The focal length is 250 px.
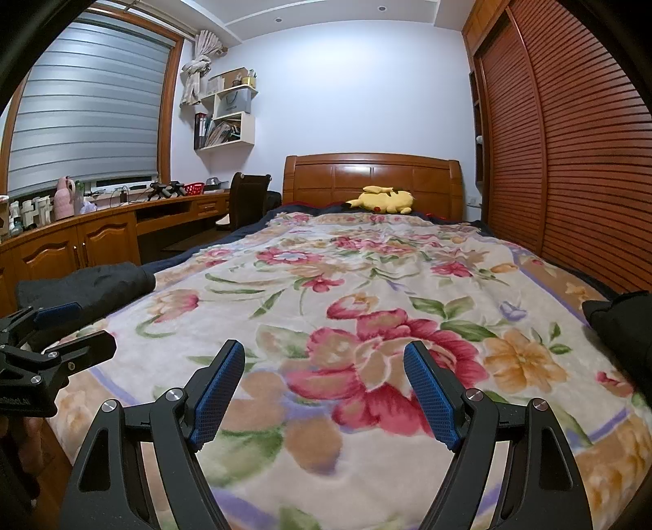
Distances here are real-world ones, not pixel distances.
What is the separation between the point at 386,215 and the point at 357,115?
0.921 metres

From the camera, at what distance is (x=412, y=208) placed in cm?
183.0

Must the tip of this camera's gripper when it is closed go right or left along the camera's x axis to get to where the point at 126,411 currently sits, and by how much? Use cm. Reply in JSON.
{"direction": "left", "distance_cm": 6.5}

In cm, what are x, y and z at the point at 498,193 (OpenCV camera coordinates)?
(108.0, -54.9, 125.1)

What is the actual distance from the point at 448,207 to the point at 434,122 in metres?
0.712

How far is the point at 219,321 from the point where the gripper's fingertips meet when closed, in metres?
0.282

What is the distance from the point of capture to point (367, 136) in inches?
72.72

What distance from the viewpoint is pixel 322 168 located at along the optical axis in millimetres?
1981

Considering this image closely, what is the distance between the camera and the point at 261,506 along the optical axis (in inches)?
4.77

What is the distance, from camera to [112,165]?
1.296 meters

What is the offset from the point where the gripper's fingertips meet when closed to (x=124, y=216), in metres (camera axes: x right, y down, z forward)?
(-1.084, -0.409, 0.989)

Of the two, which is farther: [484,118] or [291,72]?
[291,72]

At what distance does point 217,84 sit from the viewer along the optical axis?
1.834m

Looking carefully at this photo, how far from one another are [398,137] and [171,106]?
1942 millimetres

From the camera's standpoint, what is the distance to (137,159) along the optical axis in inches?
59.20

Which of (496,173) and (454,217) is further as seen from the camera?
(454,217)

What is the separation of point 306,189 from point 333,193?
23.4 centimetres

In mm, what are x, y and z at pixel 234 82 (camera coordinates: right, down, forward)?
(-806, -1891, 1819)

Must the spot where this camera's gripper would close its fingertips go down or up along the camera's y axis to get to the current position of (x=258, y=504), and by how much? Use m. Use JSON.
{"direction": "down", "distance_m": 0.107}

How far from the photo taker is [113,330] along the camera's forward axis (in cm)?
31.0

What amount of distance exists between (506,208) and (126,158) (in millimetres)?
2568

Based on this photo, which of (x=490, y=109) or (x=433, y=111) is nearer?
(x=490, y=109)

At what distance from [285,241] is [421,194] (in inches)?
52.38

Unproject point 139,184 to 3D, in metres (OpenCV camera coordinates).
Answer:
(-1.403, -0.776, 1.584)

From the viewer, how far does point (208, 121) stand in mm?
1946
